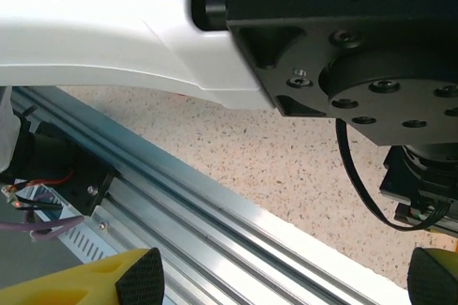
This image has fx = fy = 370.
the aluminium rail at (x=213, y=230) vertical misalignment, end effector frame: down 7.7 inches
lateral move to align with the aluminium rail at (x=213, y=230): left 2.9 inches
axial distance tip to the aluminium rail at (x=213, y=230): 9.2 inches
